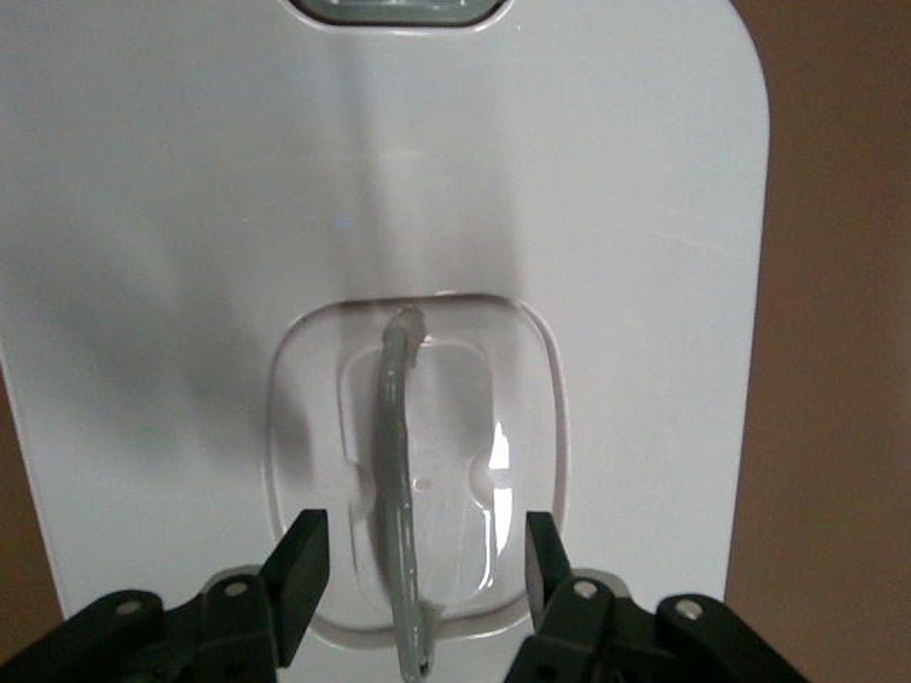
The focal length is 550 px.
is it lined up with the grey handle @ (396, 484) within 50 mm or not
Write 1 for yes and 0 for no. 1
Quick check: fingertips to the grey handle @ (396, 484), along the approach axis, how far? 0.012 m
